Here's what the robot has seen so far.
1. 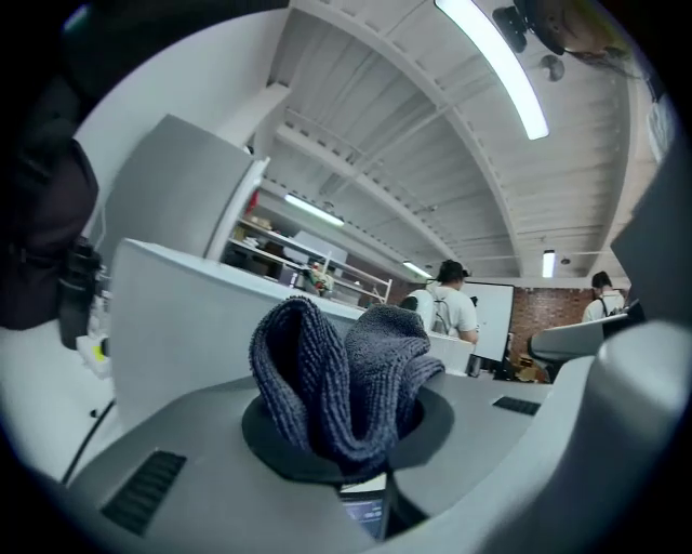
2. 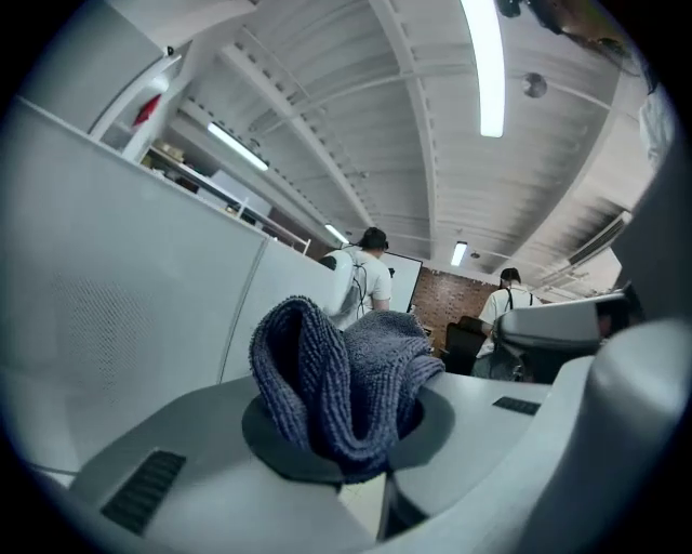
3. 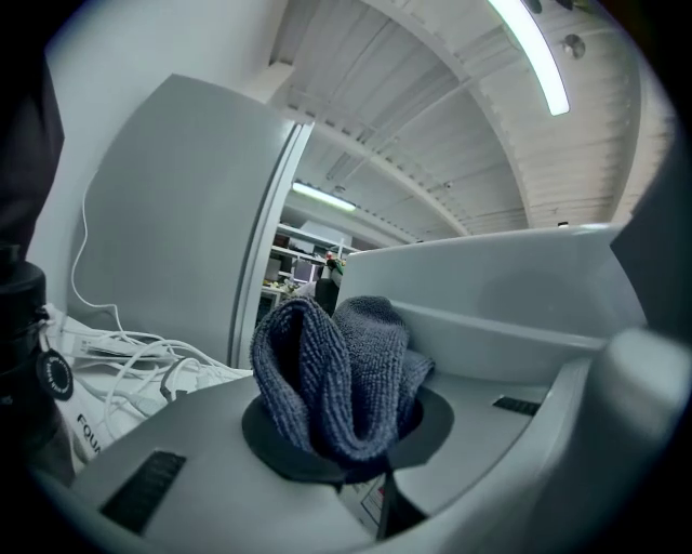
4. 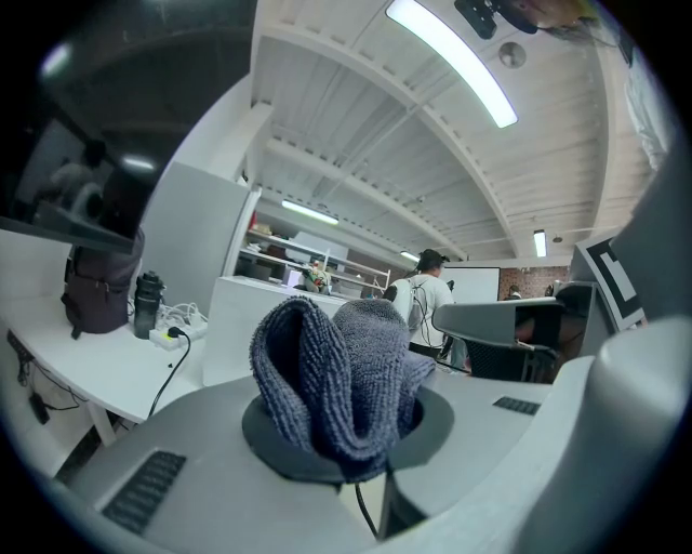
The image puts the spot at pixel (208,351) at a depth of 0.26 meters.
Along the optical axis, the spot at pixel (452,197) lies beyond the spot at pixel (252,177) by 0.36 meters.
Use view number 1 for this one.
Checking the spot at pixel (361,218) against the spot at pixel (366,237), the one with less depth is the spot at pixel (361,218).
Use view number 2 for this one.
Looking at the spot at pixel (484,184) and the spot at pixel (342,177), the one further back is the spot at pixel (342,177).
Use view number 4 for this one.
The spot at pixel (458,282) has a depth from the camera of 1.95 meters.
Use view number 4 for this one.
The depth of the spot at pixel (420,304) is 1.12 meters.
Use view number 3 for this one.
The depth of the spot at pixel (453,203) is 2.64 meters.
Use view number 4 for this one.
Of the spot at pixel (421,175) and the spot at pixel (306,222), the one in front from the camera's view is the spot at pixel (421,175).
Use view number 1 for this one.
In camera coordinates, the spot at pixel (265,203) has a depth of 3.25 meters.
